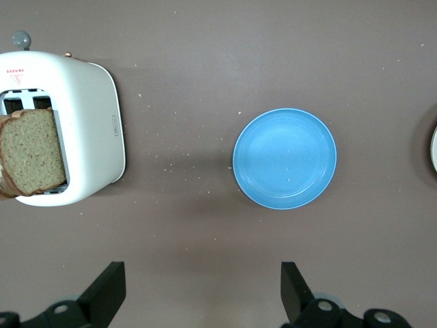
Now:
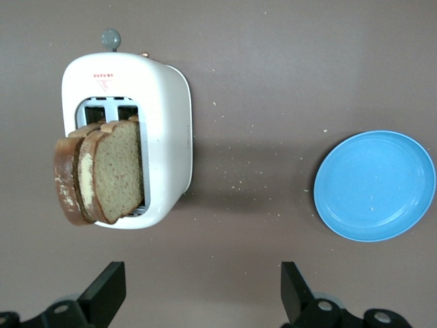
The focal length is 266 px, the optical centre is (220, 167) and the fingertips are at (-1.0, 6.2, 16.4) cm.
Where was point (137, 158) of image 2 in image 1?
[55, 141]
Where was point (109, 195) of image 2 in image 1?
[21, 170]
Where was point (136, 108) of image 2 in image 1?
[49, 98]
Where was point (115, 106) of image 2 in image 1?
[30, 98]
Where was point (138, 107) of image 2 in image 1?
[51, 97]
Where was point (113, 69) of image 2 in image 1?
[23, 65]
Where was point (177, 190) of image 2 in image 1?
[104, 172]
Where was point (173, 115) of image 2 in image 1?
[87, 103]
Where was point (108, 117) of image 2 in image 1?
[25, 107]
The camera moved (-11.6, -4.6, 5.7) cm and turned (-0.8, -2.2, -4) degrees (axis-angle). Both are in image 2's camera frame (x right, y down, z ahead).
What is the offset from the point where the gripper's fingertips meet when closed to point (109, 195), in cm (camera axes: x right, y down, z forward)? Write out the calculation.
In image 1: (21, 170)
Lens distortion: small
Without the rotation = (21, 170) rotated by (0.8, 2.2, 4) degrees = (37, 153)
Parallax in x = 37 - 109 = -72 px
Pixels from centre = 37 - 220 = -183 px
Depth = (focal length · move right - pixels from centre · move ahead) / parallax = (266 · (-11.6) - (-183) · 5.7) / (-72) = (-3085.6 - (-1043.1)) / (-72) = -2042.5 / (-72) = 28.4 cm
Right of the camera = (x - centre x) · depth / focal length = (109 - 220) · 28.4 / 266 = -11.9 cm
Down from the camera = (y - centre y) · depth / focal length = (195 - 167) · 28.4 / 266 = 3.0 cm
Offset = (right, down, depth) - fingertips = (-11.9, 3.0, 28.4) - (-1.0, 6.2, 16.4) = (-10.9, -3.2, 12.0) cm
Between the fingers? no
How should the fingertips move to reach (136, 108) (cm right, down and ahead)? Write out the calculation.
In image 1: (49, 98)
Lens distortion: small
Without the rotation = (49, 98) rotated by (0.8, 2.2, 4) degrees = (68, 84)
Parallax in x = 68 - 136 = -68 px
Pixels from centre = 68 - 220 = -152 px
Depth = (focal length · move right - pixels from centre · move ahead) / parallax = (266 · (-11.6) - (-152) · 5.7) / (-68) = (-3085.6 - (-866.4)) / (-68) = -2219.2 / (-68) = 32.6 cm
Right of the camera = (x - centre x) · depth / focal length = (136 - 220) · 32.6 / 266 = -10.3 cm
Down from the camera = (y - centre y) · depth / focal length = (108 - 167) · 32.6 / 266 = -7.2 cm
Offset = (right, down, depth) - fingertips = (-10.3, -7.2, 32.6) - (-1.0, 6.2, 16.4) = (-9.3, -13.4, 16.2) cm
Between the fingers? no
